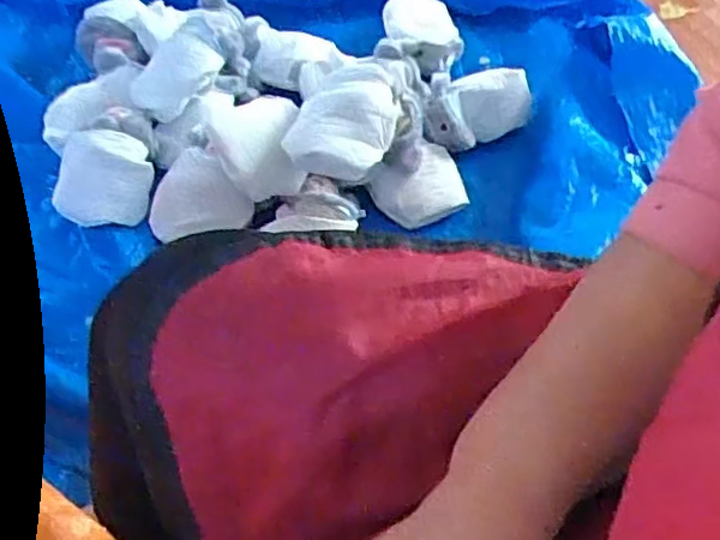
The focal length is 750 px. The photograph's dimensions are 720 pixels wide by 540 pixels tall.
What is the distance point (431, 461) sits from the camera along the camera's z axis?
35.7 centimetres

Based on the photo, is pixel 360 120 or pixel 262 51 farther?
pixel 262 51

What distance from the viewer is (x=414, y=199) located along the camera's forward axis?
0.96 meters

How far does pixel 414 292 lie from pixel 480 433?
0.311 ft

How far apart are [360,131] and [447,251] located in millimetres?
489

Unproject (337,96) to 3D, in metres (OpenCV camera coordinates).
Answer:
(-0.026, -0.202, 0.875)

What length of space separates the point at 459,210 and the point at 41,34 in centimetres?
66.3

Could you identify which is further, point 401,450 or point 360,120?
point 360,120

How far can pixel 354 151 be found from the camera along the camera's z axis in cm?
86.5

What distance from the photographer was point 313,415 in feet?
1.16

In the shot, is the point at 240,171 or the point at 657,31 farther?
the point at 657,31

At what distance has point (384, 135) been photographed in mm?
893

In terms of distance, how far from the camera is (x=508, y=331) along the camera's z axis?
1.181 ft

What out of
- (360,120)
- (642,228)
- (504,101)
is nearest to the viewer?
(642,228)

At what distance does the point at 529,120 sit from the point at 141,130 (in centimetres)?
53.0

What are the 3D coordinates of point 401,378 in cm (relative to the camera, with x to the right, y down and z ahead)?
(1.9, 5.1, 35.4)

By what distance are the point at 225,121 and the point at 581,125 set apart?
0.47 meters

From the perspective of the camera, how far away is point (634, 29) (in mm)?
1059

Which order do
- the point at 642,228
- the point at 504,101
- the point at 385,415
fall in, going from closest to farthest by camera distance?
the point at 642,228
the point at 385,415
the point at 504,101

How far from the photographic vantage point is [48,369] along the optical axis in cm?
80.7

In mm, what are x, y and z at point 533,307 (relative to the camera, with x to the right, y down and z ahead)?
(84, 18, 365)

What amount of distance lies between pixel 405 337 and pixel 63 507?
1.430 ft

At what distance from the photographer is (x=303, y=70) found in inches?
41.81
